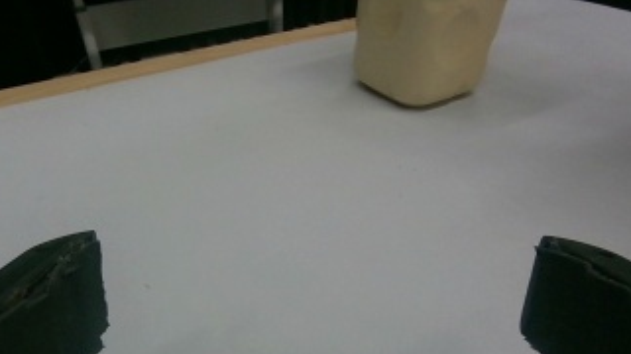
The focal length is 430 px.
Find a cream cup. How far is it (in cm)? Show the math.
Location: (425, 48)
Edges: (354, 53), (488, 53)
Size in pixels = 488 − 354 = 134 px
Real size ≈ 9.7 cm
Depth = focal length × real size / size in pixels = 430 × 9.7 / 134 = 31.1 cm
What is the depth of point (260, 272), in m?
0.200
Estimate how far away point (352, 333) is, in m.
0.175
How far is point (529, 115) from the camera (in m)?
0.313
